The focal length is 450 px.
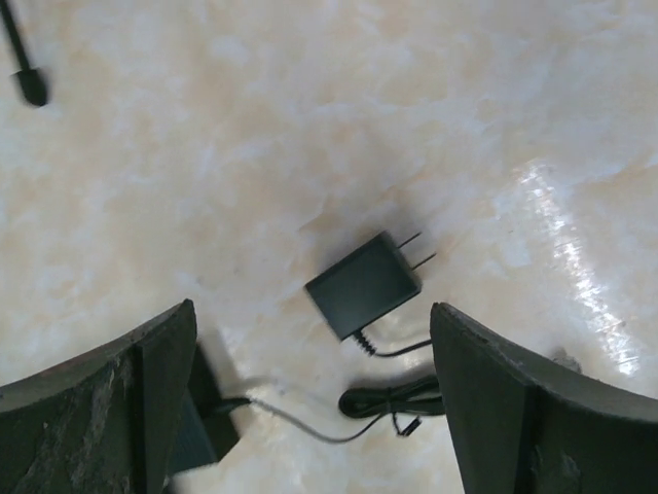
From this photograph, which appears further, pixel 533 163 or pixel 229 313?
pixel 229 313

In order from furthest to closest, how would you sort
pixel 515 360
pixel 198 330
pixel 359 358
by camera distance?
pixel 198 330
pixel 359 358
pixel 515 360

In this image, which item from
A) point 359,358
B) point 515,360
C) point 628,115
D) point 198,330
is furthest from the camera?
point 198,330

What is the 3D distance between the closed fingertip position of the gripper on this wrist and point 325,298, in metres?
0.078

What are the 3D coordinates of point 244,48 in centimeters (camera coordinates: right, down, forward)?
(-4.7, -11.0, 24.6)

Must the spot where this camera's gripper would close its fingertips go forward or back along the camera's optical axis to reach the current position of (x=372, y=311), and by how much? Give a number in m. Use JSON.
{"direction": "forward", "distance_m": 0.071}

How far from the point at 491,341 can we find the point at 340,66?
176mm

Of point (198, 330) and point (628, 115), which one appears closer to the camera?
point (628, 115)

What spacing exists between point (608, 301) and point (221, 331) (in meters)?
0.209

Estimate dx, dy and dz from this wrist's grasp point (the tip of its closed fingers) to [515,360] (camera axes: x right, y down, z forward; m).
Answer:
(0.046, 0.003, -0.054)

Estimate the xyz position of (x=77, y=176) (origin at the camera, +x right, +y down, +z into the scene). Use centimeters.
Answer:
(-16.1, -4.5, 28.1)

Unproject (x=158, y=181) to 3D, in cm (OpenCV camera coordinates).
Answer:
(-10.3, -3.9, 26.7)

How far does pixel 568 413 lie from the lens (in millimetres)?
67

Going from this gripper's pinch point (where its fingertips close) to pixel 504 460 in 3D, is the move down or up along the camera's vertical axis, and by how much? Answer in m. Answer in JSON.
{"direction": "down", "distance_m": 0.022}

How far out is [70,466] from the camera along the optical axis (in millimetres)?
72

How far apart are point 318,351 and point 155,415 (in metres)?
0.150

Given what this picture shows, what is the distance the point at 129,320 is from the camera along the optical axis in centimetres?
28.3

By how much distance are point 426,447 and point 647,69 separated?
0.711ft

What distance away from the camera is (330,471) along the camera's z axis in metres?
0.261

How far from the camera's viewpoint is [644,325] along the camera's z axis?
0.699 ft

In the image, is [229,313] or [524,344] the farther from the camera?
[229,313]

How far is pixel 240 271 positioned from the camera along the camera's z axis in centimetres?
26.1

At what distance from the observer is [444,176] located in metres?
0.228

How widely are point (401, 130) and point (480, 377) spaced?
15.7 centimetres

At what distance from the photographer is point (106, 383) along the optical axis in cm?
8.5

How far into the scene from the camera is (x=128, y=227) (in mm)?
276

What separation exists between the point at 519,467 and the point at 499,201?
0.531ft
